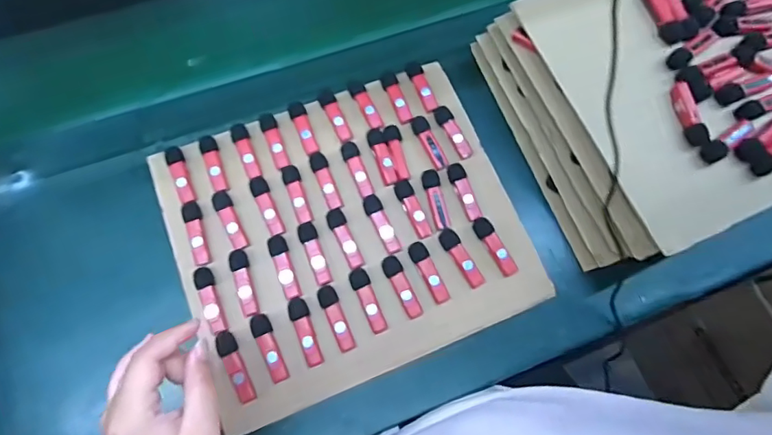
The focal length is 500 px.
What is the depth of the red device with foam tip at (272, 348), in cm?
48.5
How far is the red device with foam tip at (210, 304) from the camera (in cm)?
49.8
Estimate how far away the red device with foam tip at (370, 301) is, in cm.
50.4
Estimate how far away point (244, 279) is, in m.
0.500
